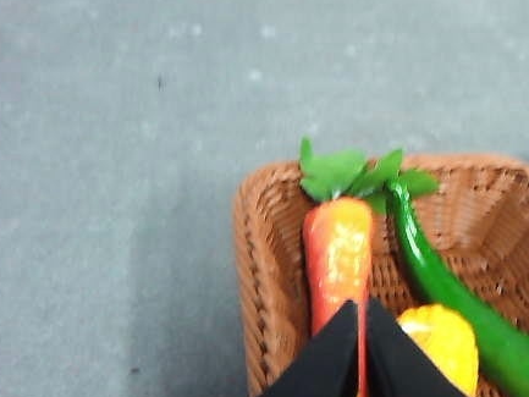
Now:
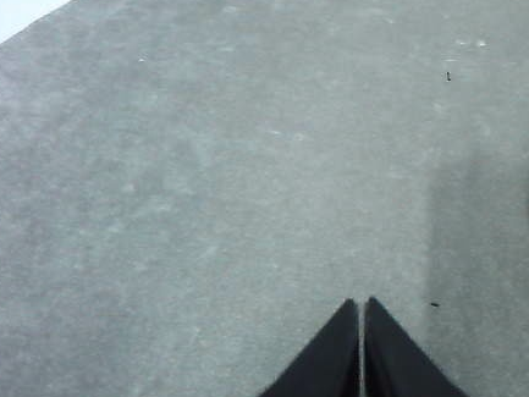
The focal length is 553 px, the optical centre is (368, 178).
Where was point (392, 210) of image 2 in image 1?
[93, 272]
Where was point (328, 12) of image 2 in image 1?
[15, 15]
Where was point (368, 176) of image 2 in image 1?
[65, 236]
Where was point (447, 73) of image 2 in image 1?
[159, 78]
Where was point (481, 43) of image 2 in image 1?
[197, 29]
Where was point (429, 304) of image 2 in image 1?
[130, 372]
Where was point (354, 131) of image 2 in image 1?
[49, 180]
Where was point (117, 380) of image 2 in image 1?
out of view
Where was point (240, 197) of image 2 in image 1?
out of view
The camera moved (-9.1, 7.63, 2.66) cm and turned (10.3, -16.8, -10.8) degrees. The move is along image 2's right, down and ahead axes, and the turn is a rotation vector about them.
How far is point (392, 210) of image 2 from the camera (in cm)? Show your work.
In image 1: (93, 272)
Lens distortion: small
Corrected for the turn = (93, 272) rotated by (-10.3, 16.8, 10.8) degrees = (247, 327)
Parallax in x = 247 − 392 = -145 px
Pixels from centre = 247 − 368 = -121 px
Depth = (focal length × move right − pixels from centre × move ahead) ÷ parallax = (553 × (-9.1) − (-121) × 2.66) ÷ (-145) = (-5032.3 − (-321.86)) ÷ (-145) = -4710.44 ÷ (-145) = 32.5 cm
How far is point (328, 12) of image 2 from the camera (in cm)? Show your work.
In image 1: (15, 15)
Lens distortion: small
Corrected for the turn = (15, 15) rotated by (-10.3, 16.8, 10.8) degrees = (242, 92)
Parallax in x = 242 − 328 = -86 px
Pixels from centre = 242 − 368 = -126 px
Depth = (focal length × move right − pixels from centre × move ahead) ÷ parallax = (553 × (-9.1) − (-126) × 2.66) ÷ (-86) = (-5032.3 − (-335.16)) ÷ (-86) = -4697.14 ÷ (-86) = 54.6 cm
